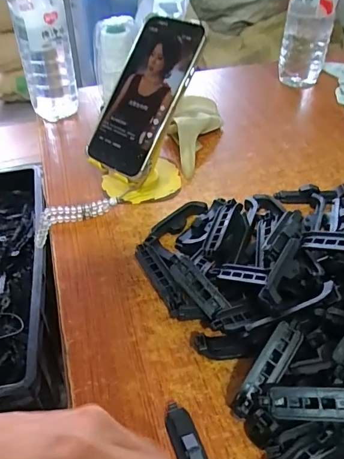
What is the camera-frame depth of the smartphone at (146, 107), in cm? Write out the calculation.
Edge pixels: (181, 20), (112, 170)
True size across the line of sight ~ 17.2 cm
Size in pixels = sqrt((181 - 112)**2 + (170 - 20)**2) = 165 px
Focal length ~ 410 px
Distance from the camera = focal length * true size / size in pixels = 410 * 17.2 / 165 = 42.7 cm
